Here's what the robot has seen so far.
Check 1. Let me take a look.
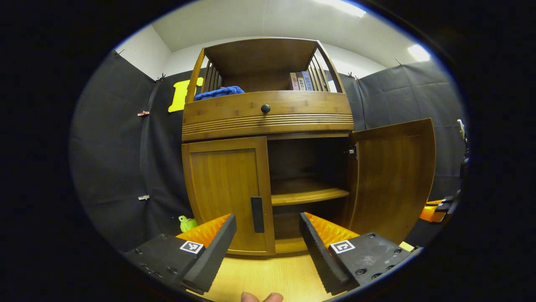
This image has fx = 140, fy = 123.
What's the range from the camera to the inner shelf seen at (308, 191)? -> I'd say 458 millimeters.
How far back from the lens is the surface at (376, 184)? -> It's 251 millimeters away.
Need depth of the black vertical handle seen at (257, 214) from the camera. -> 346 millimeters.
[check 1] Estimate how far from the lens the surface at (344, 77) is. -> 967 millimeters from the camera.
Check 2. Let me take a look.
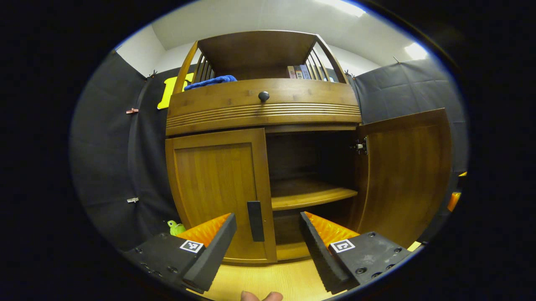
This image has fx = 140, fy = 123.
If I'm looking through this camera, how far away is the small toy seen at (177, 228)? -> Roughly 393 millimeters.
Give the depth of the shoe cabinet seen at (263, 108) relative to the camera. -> Depth: 312 millimeters.
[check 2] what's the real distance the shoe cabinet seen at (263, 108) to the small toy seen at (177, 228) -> About 636 millimeters, straight-line.
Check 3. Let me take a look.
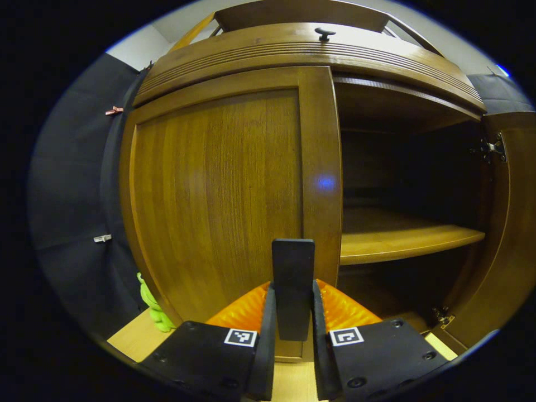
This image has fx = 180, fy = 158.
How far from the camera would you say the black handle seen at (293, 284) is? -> 118 millimeters, roughly.
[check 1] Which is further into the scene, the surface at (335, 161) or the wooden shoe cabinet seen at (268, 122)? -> It's the surface at (335, 161).
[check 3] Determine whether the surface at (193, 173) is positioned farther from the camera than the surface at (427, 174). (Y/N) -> N
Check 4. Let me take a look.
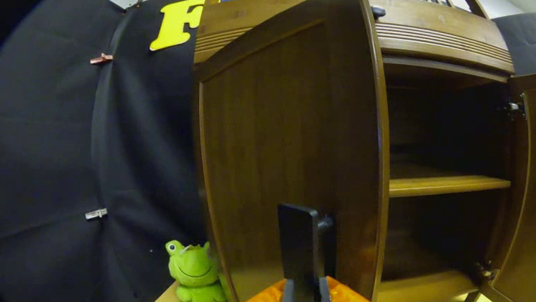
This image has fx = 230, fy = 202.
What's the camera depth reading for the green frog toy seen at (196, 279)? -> 448 millimeters from the camera.
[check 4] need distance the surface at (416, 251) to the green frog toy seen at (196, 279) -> My estimate is 596 millimeters.
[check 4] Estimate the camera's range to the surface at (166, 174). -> Depth: 823 millimeters.
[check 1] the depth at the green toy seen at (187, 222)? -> Looks like 484 millimeters.
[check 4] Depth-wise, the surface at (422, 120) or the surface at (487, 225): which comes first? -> That would be the surface at (487, 225).
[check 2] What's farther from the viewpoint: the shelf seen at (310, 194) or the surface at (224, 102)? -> Farther: the shelf seen at (310, 194)
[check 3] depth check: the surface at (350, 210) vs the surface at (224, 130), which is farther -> I'd go with the surface at (350, 210).
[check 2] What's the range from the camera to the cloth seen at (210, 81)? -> I'd say 353 millimeters.
